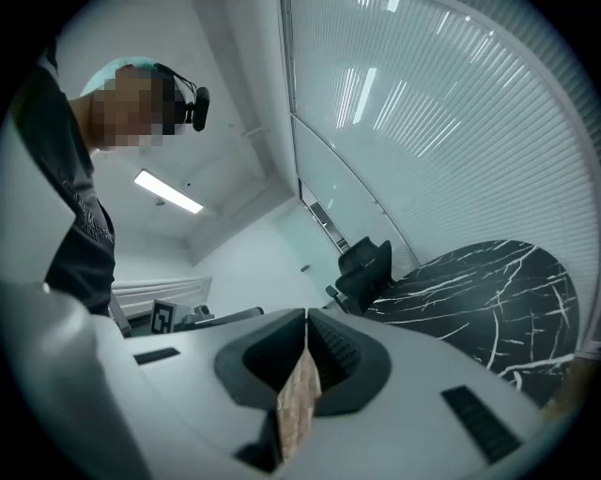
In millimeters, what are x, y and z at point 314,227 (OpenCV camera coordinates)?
(238, -236, 3193)

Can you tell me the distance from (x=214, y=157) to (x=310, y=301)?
3476mm

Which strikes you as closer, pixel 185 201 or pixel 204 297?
pixel 185 201

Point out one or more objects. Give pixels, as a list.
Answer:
- table (487, 277)

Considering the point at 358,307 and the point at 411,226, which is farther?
the point at 358,307

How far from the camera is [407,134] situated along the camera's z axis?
481 mm

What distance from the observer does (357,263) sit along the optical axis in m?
0.93

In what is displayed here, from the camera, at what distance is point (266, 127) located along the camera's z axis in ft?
6.92

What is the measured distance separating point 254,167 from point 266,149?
0.48 meters

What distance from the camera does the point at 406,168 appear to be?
0.61 meters

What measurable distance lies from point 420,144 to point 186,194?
2742 millimetres

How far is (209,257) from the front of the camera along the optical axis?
3.15m

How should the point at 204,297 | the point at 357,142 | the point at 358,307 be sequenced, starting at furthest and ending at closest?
the point at 204,297
the point at 358,307
the point at 357,142

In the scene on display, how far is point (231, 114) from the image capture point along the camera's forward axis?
5.394 feet

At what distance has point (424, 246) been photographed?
2.515ft

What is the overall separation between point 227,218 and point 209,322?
3.71m

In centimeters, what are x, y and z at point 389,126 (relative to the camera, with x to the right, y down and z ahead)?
(42.4, -55.5, 53.0)

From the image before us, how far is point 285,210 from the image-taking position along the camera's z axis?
3.33 m
